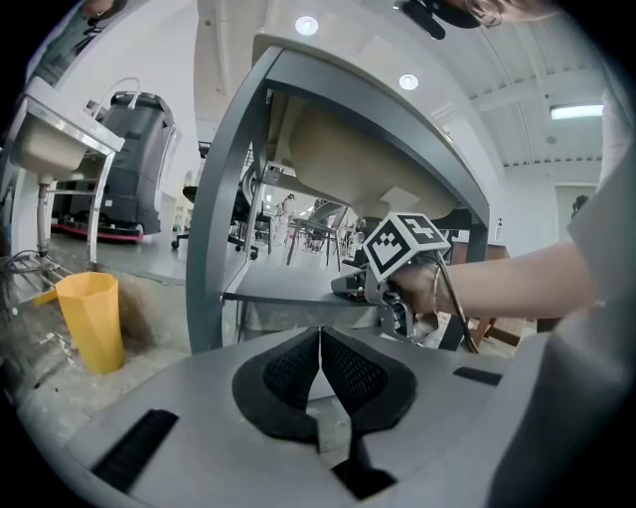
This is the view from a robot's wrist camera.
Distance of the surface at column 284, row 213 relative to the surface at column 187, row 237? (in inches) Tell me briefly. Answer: About 139.2 inches.
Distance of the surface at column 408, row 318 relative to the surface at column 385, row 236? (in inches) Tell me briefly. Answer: About 4.6 inches.
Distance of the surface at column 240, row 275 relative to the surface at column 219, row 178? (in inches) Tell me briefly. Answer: About 9.1 inches.
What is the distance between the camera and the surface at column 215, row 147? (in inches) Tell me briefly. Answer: 3.7 inches, roughly.
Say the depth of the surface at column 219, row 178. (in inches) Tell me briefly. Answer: That's 3.9 inches.
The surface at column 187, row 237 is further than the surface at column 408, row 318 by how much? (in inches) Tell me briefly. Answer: About 27.9 inches further away.
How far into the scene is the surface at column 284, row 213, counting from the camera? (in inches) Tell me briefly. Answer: The depth is 167.7 inches.
